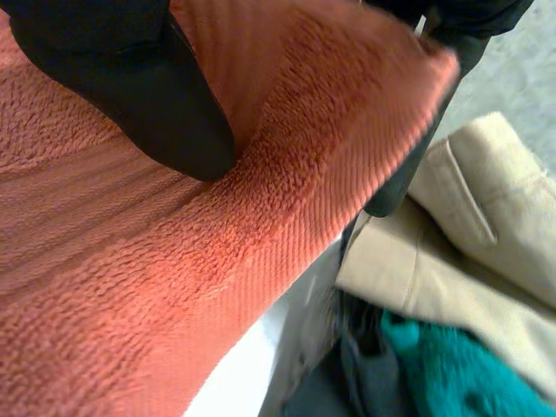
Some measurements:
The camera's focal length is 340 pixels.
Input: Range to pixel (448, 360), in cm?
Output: 13.6 centimeters
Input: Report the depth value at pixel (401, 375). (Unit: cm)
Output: 14.7 centimeters
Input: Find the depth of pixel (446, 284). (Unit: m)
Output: 0.157 meters
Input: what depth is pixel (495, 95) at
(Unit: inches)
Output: 18.6 inches
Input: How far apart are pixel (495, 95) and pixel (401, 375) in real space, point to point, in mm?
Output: 470 millimeters
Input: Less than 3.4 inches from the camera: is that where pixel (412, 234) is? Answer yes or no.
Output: no
